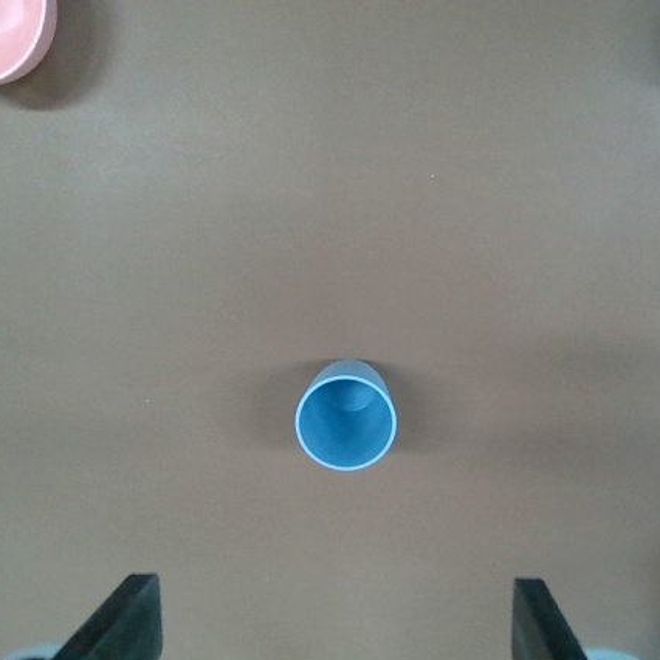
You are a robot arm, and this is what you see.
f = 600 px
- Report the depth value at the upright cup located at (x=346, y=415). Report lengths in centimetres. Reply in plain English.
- The distance between the camera and the upright cup located at (x=346, y=415) comes out to 56.0cm.
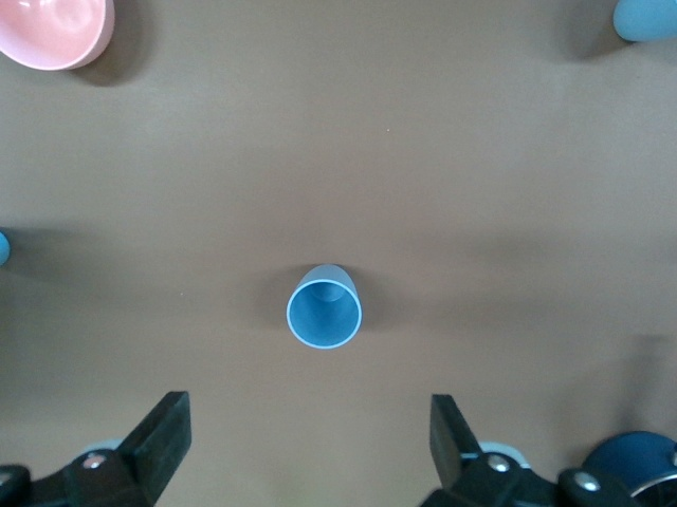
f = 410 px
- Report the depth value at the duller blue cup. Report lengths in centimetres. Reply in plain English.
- The distance between the camera and the duller blue cup comes out to 52.0cm.
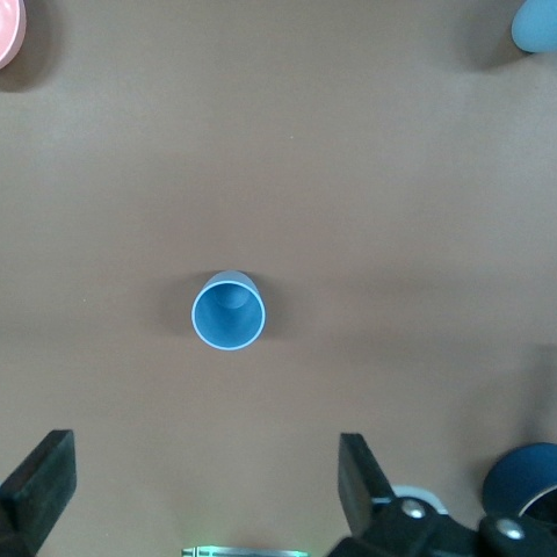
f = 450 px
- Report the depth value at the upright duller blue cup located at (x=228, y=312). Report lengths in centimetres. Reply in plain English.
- The distance between the camera and the upright duller blue cup located at (x=228, y=312) comes out to 57.6cm.
